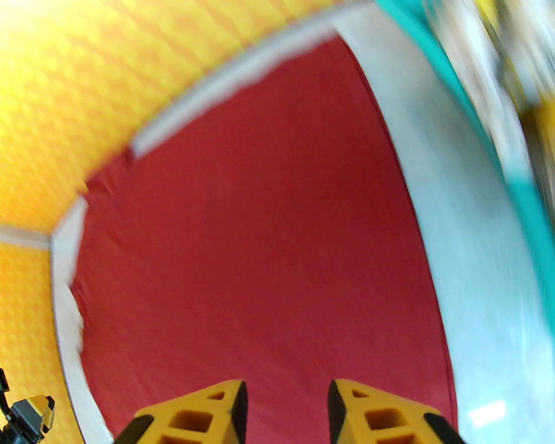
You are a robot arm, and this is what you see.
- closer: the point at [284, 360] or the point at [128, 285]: The point at [284, 360].
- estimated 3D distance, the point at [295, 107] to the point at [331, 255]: 16.1 cm.
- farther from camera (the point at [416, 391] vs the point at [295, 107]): The point at [295, 107].
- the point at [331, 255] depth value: 24.6 cm.
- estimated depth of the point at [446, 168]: 20.7 cm.
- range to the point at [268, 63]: 31.6 cm.
